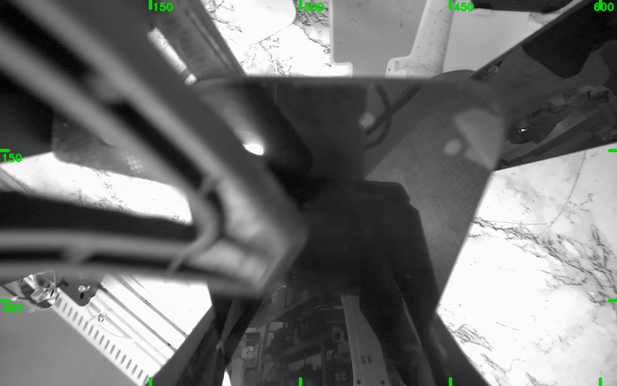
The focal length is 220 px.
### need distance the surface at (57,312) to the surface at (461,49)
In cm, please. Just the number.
63.7

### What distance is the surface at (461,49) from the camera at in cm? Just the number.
21.8

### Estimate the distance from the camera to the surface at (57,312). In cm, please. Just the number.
33.6

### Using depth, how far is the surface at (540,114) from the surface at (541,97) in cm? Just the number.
1.1

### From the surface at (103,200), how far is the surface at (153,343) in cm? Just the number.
20.6

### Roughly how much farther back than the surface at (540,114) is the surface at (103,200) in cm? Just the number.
18.0

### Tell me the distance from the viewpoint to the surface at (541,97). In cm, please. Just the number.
12.8

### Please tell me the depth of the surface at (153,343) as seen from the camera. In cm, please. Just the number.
31.1

